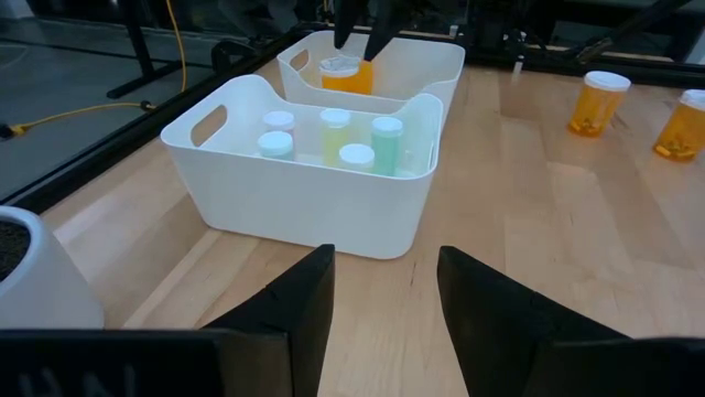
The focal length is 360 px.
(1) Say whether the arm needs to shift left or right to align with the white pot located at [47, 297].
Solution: Left for the white pot located at [47, 297].
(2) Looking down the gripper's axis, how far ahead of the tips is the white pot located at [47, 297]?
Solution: Something like 0.049 m.
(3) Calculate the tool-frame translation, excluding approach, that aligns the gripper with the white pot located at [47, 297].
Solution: Shift 0.160 m to the left and 0.047 m down.
